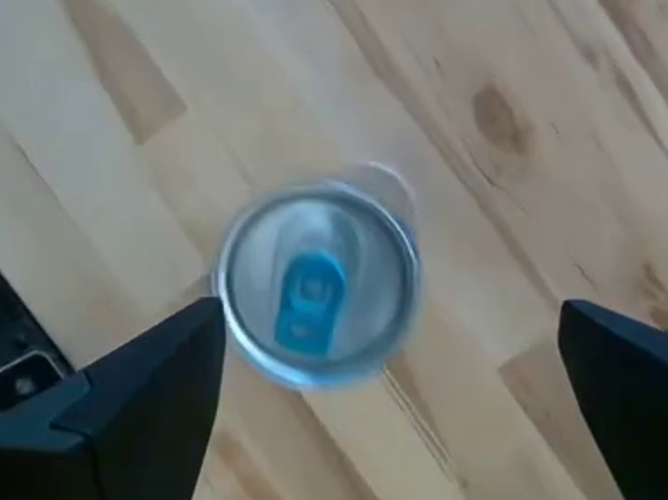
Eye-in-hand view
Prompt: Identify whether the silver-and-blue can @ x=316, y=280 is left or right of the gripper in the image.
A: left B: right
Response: A: left

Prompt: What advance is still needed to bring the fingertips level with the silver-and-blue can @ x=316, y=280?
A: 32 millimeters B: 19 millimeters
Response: A: 32 millimeters

